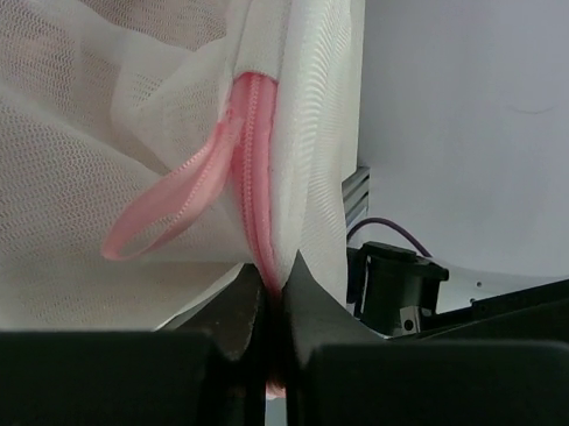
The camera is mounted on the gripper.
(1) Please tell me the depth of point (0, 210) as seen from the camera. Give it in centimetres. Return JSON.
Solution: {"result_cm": 12.6}
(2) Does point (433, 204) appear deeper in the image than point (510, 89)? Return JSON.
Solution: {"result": true}
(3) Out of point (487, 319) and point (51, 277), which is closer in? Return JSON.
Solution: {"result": "point (51, 277)"}
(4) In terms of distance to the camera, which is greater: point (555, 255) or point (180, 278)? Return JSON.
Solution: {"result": "point (555, 255)"}
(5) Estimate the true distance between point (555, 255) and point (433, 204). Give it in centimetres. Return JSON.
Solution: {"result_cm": 19.8}
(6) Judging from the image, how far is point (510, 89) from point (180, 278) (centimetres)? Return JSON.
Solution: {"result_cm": 66.6}
